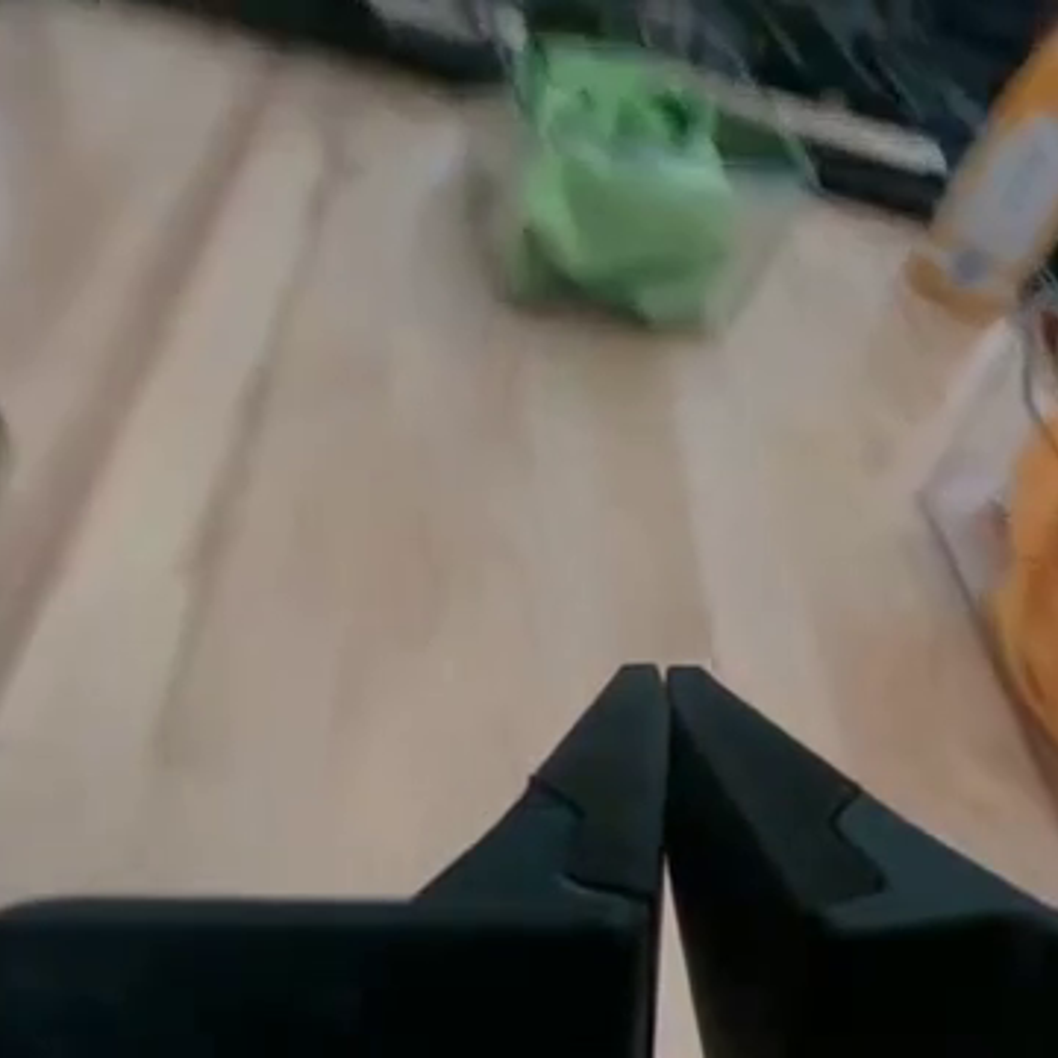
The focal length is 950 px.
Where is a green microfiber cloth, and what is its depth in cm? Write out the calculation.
Position in the image: (624, 192)
Endpoints: (522, 179), (733, 189)
Span in the image = sqrt((733 - 522)^2 + (189 - 179)^2) = 211 px
Physical span ≈ 10.4 cm
Depth = focal length * physical span / span in the image = 950 * 10.4 / 211 = 46.8 cm
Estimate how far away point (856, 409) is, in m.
0.52
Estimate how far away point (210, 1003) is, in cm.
3.5
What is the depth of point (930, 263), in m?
0.64
